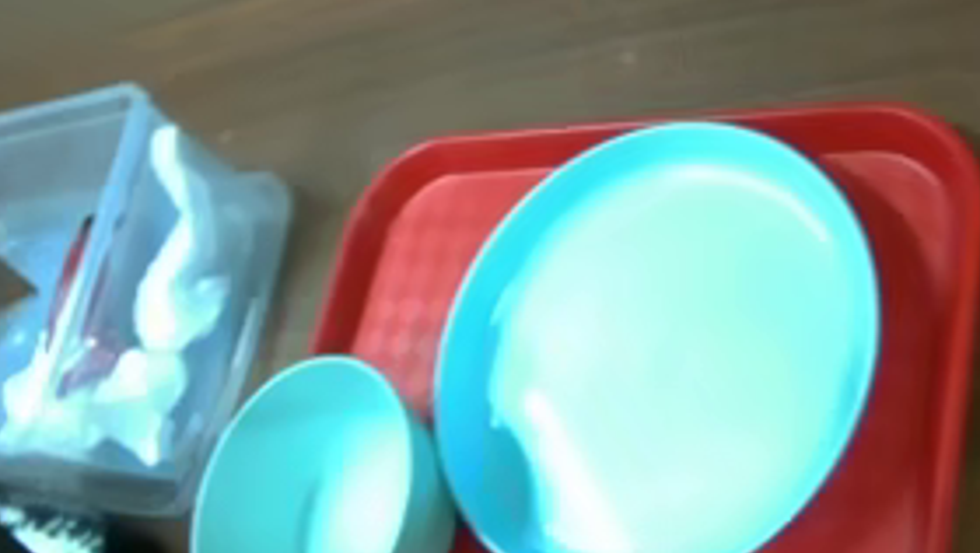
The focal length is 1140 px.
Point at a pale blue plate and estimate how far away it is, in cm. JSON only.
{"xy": [656, 362], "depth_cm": 43.7}
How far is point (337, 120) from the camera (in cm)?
61.8
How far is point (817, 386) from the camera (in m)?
0.39
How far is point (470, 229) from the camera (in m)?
0.52
